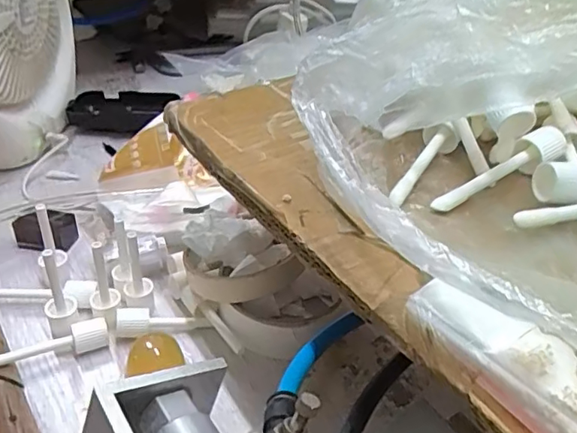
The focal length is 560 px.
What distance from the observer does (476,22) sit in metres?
0.22

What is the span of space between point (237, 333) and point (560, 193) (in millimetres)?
206

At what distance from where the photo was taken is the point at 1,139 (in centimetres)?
49.8

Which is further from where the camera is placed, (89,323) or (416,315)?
(89,323)

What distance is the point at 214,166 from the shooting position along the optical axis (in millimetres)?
293

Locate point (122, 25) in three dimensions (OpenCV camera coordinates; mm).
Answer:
(-232, -268, 785)

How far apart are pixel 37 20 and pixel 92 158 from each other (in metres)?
0.13

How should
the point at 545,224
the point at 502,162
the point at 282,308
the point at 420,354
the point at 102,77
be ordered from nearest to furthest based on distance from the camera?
the point at 420,354
the point at 545,224
the point at 502,162
the point at 282,308
the point at 102,77

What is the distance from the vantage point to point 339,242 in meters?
0.23

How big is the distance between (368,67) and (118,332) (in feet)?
0.75

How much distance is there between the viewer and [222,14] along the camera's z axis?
0.83 meters

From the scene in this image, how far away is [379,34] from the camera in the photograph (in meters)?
0.24

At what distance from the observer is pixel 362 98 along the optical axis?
0.26m

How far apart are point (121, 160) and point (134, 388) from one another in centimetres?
27.0

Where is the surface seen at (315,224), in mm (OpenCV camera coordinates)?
(12, 4, 246)

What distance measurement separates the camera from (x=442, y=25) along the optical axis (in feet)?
0.77

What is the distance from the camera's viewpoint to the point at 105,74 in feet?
2.31

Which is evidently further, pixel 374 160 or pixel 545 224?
pixel 374 160

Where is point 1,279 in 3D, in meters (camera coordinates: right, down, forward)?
(-0.205, 0.045, 0.404)

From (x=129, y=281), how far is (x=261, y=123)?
0.14 m

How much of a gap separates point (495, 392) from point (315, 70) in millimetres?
149

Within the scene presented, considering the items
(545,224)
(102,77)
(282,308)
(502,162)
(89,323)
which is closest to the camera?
(545,224)

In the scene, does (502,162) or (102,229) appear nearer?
(502,162)
